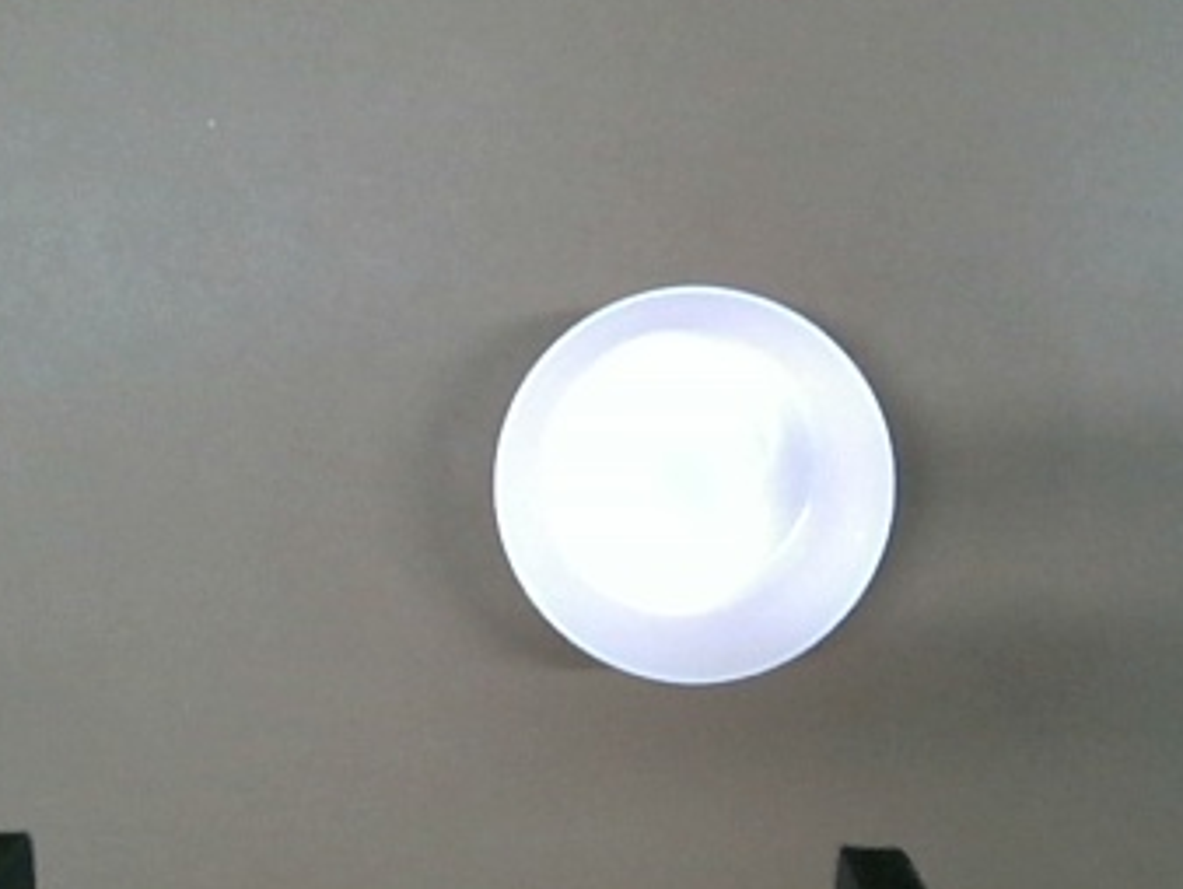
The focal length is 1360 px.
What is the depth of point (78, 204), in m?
0.450
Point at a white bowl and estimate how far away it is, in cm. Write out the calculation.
Location: (694, 456)
Opposite edges: (554, 344), (834, 624)
Apparent size = √((834 - 554)² + (624 - 344)²) = 396 px
Actual size ≈ 12.1 cm
Distance = focal length × actual size / apparent size = 1360 × 12.1 / 396 = 41.6 cm
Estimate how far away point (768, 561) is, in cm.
44.4
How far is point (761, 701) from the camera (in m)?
0.453
